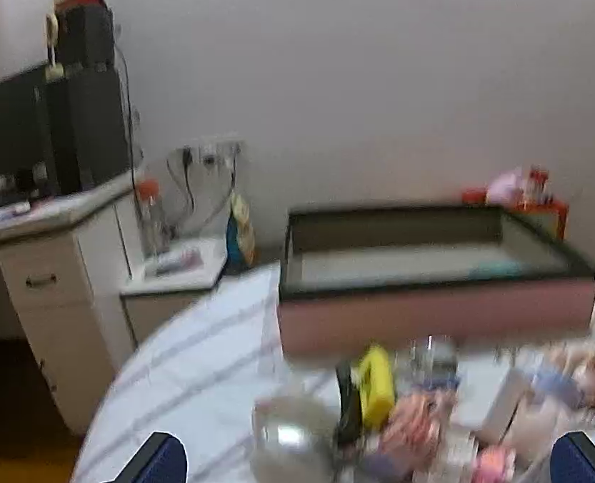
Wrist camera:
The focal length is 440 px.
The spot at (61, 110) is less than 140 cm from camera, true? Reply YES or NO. YES.
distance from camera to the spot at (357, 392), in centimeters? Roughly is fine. Approx. 26 cm.
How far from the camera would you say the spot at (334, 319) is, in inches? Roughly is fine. Approx. 13 in.
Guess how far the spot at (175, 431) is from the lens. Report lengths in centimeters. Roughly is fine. Approx. 27 cm.
